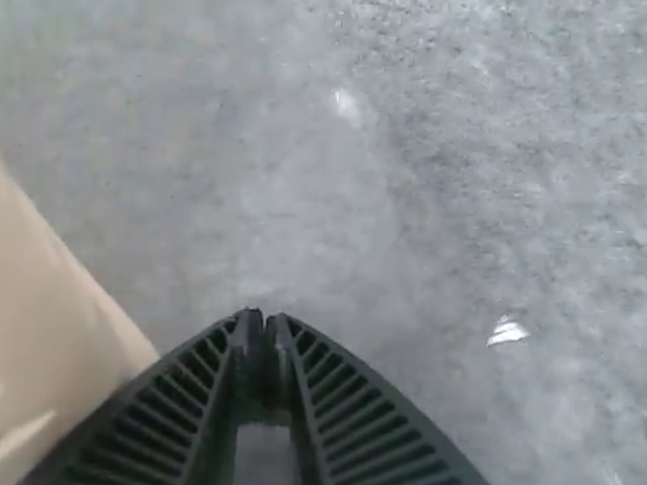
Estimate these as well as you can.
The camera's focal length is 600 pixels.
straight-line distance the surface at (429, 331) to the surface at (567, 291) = 4 centimetres.
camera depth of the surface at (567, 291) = 15 centimetres.
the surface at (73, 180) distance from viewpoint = 15 centimetres.
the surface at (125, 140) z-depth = 16 centimetres.
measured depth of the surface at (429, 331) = 14 centimetres.
